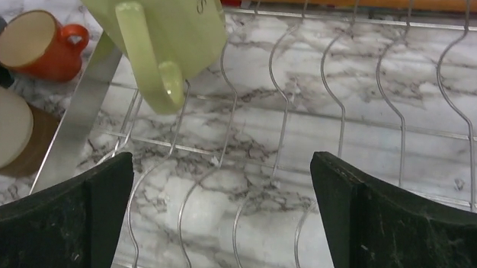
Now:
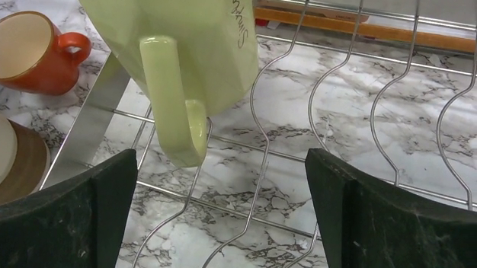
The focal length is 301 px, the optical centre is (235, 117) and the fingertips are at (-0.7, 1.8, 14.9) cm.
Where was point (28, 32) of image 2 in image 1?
[35, 27]
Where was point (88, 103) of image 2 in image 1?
[84, 77]
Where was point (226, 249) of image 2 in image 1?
[212, 194]
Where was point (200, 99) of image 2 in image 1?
[174, 61]
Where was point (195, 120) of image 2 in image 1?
[172, 79]
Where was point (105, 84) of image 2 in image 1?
[99, 60]
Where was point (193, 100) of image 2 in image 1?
[168, 62]
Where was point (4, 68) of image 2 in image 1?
[18, 57]
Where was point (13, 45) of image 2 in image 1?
[24, 38]
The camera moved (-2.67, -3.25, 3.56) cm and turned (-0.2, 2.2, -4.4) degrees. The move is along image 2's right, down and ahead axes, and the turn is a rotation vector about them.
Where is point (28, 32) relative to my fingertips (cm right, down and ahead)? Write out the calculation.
Match in image 1: (35, 27)
Lens distortion: small
With the camera's turn undone = (35, 27) rotated by (0.2, -2.2, 4.4) degrees = (26, 7)
Parallax in y = 7 - 32 = -25 px
Pixels from centre = 7 - 117 = -110 px
Depth = (focal length · move down - pixels from centre · move ahead) / parallax = (301 · (-3.25) - (-110) · 3.56) / (-25) = (-978.25 - (-391.6)) / (-25) = -586.65 / (-25) = 23.5 cm
Right of the camera ≈ -16.4 cm
Down from the camera ≈ -6.7 cm
Offset = (right, down, depth) - fingertips = (-16.4, -6.7, 23.5) - (-0.7, 1.8, 14.9) = (-15.7, -8.5, 8.6) cm
Between the fingers? no
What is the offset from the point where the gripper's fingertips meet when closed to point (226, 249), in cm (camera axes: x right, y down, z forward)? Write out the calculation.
Match in image 1: (212, 194)
Lens distortion: small
With the camera's turn undone = (212, 194) rotated by (0.2, -2.2, 4.4) degrees = (195, 191)
Parallax in y = 191 - 249 = -58 px
Pixels from centre = 191 - 117 = 74 px
Depth = (focal length · move down - pixels from centre · move ahead) / parallax = (301 · (-3.25) - 74 · 3.56) / (-58) = (-978.25 - 263.44) / (-58) = -1241.69 / (-58) = 21.4 cm
Right of the camera = (x - centre x) · depth / focal length = (226 - 235) · 21.4 / 301 = -0.6 cm
Down from the camera = (y - centre y) · depth / focal length = (249 - 117) · 21.4 / 301 = 9.4 cm
Offset = (right, down, depth) - fingertips = (-0.6, 9.4, 21.4) - (-0.7, 1.8, 14.9) = (0.1, 7.6, 6.5) cm
Between the fingers? no
